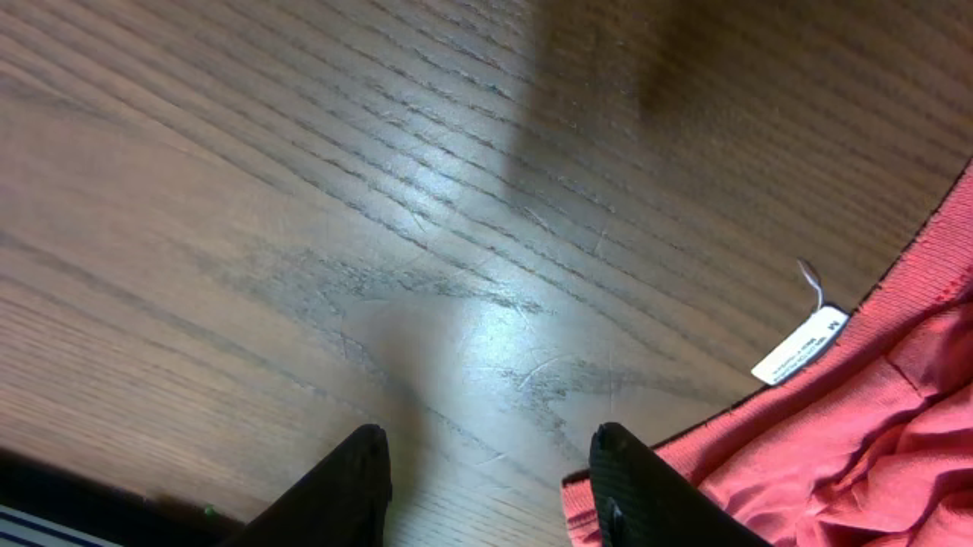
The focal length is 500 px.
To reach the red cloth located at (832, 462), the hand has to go right.
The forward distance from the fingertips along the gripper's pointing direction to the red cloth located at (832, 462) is 4.9 cm.
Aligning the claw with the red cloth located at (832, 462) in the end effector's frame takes 11.6 cm to the right and 5.7 cm down.
